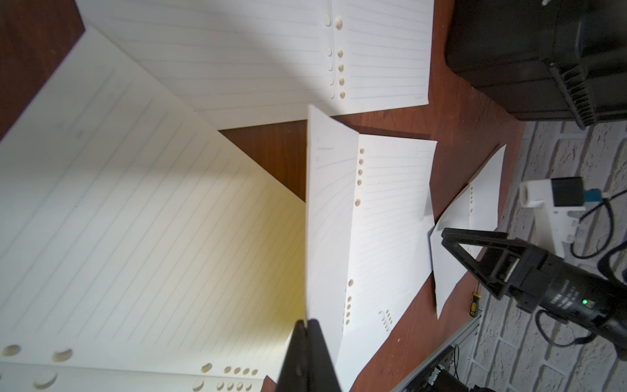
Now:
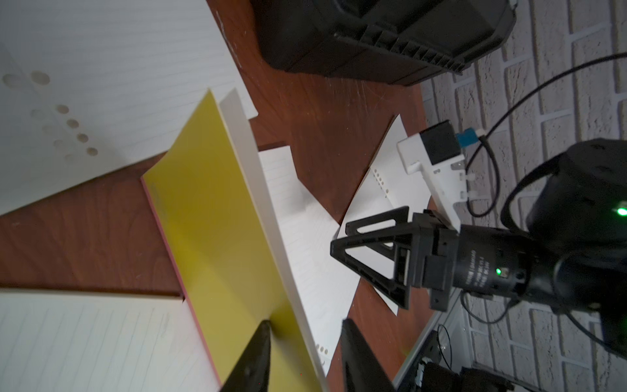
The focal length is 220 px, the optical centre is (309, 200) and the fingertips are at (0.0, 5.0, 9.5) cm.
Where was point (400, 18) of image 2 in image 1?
[594, 69]
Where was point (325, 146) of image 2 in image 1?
[450, 151]
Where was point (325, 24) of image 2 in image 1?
[549, 50]
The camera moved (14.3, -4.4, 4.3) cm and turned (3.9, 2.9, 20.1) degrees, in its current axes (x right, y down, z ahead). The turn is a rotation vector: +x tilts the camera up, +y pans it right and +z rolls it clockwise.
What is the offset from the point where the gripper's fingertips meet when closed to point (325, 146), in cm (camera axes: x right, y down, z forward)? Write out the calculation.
In image 1: (450, 151)
Lens distortion: small
With the camera's turn undone = (450, 151) rotated by (-3.9, -2.9, -20.1) degrees = (411, 126)
Parallax in x = 411 - 325 = 86 px
Pixels from centre = 411 - 309 = 102 px
Depth = (focal length * move right - pixels from centre * move ahead) / parallax = (220 * 14.3 - 102 * 4.3) / 86 = (3146 - 438.6) / 86 = 2707.4 / 86 = 31.5 cm
Right of the camera ~ 2.3 cm
Down from the camera ~ -7.3 cm
From the fingertips = (right, down, depth) - fingertips = (2.3, -7.3, 31.5) - (0.0, 5.0, 9.5) = (2.3, -12.3, 22.0) cm
Between the fingers? no
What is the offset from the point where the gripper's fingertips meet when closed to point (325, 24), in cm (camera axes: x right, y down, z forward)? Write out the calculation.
In image 1: (549, 50)
Lens distortion: small
With the camera's turn undone = (549, 50) rotated by (-3.9, -2.9, -20.1) degrees = (459, 13)
Parallax in x = 459 - 325 = 134 px
Pixels from centre = 459 - 309 = 150 px
Depth = (focal length * move right - pixels from centre * move ahead) / parallax = (220 * 14.3 - 150 * 4.3) / 134 = (3146 - 645) / 134 = 2501 / 134 = 18.7 cm
Right of the camera ~ 1.4 cm
Down from the camera ~ -14.1 cm
From the fingertips = (right, down, depth) - fingertips = (1.4, -14.1, 18.7) - (0.0, 5.0, 9.5) = (1.4, -19.1, 9.2) cm
Between the fingers? no
